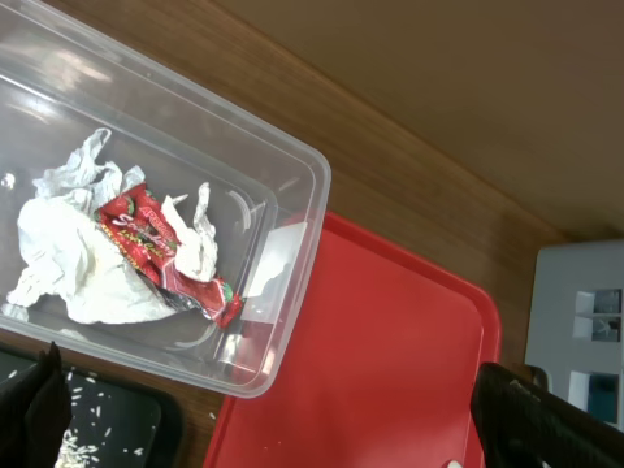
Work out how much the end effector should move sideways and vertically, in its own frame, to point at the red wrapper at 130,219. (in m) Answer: 0.111 m left and 0.063 m down
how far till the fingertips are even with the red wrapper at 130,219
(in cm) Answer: about 23.4 cm
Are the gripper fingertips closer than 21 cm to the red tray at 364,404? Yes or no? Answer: no
